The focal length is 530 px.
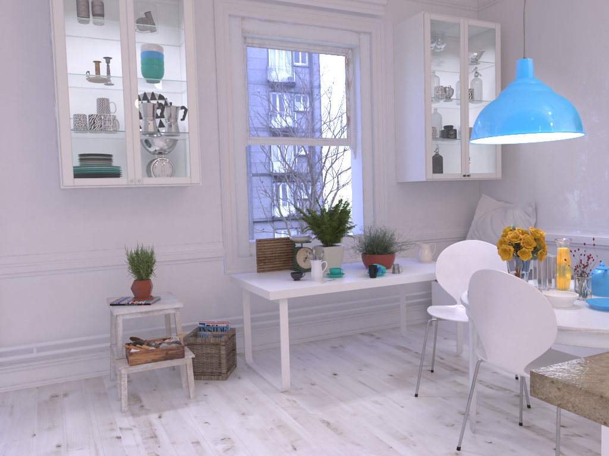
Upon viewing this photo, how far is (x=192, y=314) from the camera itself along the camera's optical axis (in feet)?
12.5

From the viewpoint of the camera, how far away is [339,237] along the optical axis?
368 cm

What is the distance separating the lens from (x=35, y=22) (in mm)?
3284

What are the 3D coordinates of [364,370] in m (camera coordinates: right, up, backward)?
(0.39, -0.93, -3.44)

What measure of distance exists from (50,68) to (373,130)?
2.44m

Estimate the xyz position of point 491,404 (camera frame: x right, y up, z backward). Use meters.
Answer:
(1.01, -0.95, -2.84)

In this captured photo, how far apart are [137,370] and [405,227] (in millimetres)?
2593

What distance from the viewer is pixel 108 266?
352 cm

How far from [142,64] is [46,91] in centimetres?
67

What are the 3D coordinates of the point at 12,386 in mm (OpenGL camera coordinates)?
(-1807, -980, -3261)

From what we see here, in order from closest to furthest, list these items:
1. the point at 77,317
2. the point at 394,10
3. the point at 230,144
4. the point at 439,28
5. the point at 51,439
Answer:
1. the point at 51,439
2. the point at 77,317
3. the point at 230,144
4. the point at 439,28
5. the point at 394,10

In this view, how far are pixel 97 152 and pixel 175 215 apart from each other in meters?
0.77

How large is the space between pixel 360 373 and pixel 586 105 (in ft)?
8.49

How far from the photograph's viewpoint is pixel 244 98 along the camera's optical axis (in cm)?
403

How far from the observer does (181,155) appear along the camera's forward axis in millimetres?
3319

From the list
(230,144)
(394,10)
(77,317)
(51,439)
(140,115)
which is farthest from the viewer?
(394,10)

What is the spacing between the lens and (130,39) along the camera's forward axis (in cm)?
316

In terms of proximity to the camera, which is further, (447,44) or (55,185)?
(447,44)

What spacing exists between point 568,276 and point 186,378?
222cm

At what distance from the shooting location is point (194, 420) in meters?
2.74

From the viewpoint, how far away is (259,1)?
391cm

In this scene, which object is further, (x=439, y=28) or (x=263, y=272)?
(x=439, y=28)

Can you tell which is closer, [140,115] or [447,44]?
[140,115]
